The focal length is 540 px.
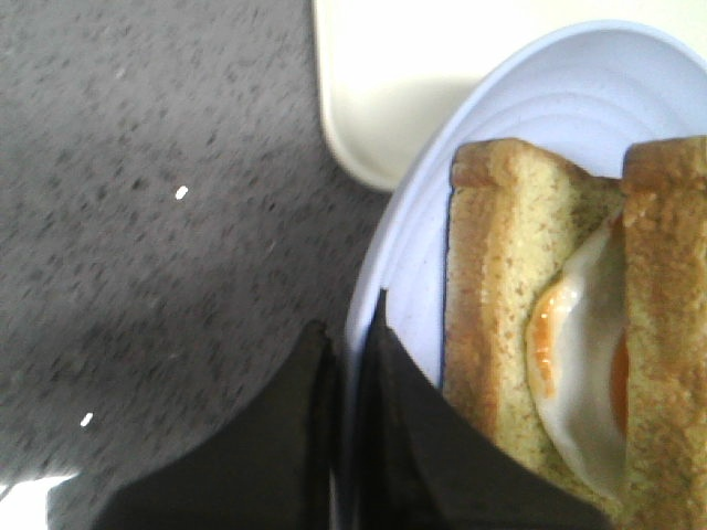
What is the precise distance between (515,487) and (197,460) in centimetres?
3.9

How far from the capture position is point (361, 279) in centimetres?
12.1

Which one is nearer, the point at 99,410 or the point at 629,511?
the point at 629,511

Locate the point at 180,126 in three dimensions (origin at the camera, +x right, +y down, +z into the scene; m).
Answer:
(-0.070, -0.046, 0.219)

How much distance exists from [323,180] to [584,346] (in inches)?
4.85

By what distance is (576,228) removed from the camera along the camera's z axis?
176mm

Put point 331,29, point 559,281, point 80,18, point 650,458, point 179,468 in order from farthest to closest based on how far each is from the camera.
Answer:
point 331,29, point 80,18, point 559,281, point 650,458, point 179,468

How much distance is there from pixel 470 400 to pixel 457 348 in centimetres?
1.6

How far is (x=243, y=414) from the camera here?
81 millimetres

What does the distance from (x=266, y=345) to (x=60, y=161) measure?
0.103 meters

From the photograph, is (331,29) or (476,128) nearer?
(476,128)

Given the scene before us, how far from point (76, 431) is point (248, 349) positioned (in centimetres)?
6.3

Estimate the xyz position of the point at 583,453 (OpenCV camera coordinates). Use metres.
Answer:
(0.068, 0.063, 0.163)

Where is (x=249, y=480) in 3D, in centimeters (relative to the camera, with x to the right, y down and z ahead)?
(-1.2, 2.7, 6.2)

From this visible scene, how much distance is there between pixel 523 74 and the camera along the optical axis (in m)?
0.162

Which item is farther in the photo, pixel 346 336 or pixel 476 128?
pixel 476 128

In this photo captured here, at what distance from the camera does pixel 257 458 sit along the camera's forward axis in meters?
0.068

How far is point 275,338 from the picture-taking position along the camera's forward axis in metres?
0.215

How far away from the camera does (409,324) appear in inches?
6.53

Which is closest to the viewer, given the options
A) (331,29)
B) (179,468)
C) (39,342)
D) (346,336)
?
(179,468)

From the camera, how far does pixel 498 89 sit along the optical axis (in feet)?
0.520

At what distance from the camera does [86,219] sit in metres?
0.201

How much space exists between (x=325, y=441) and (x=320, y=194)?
5.71 inches
